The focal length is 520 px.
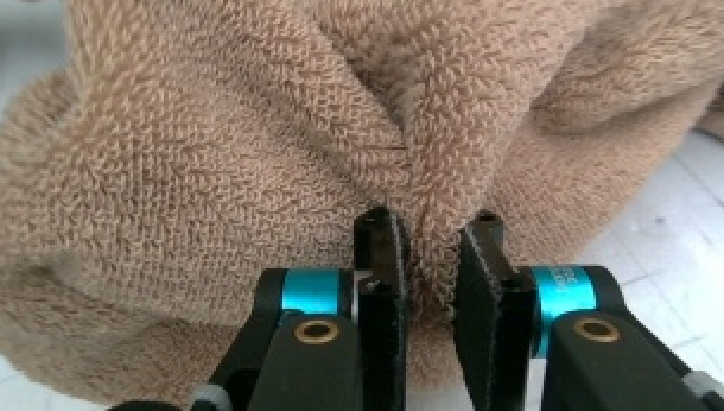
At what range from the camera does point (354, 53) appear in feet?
0.309

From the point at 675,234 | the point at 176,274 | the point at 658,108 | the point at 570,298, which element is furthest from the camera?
the point at 675,234

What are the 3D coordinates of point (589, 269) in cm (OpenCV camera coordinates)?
(3.6, 1.0, 8.1)

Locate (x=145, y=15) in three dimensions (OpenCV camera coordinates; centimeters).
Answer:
(-3.5, -3.1, 8.5)

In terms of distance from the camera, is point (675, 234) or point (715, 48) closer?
point (715, 48)

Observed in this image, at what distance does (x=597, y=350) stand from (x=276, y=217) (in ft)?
0.189

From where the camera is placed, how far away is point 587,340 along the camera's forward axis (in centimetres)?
6.5

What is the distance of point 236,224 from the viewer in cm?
9.4

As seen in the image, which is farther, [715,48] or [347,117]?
[715,48]

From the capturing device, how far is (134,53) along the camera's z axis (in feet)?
0.280

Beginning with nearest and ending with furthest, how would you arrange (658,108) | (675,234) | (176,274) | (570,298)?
(570,298) → (176,274) → (658,108) → (675,234)

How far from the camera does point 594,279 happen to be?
0.079m

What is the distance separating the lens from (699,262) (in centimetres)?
13.5

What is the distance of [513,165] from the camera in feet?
0.369

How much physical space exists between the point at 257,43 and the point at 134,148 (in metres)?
0.027

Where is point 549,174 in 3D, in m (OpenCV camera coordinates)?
(0.042, -0.007, 0.114)

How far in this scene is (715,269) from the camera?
133mm

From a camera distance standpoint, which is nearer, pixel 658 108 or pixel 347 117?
pixel 347 117

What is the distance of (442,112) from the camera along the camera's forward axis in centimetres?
8.9

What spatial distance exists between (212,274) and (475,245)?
4.8cm

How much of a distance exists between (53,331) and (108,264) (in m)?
0.016

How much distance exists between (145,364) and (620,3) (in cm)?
12.6
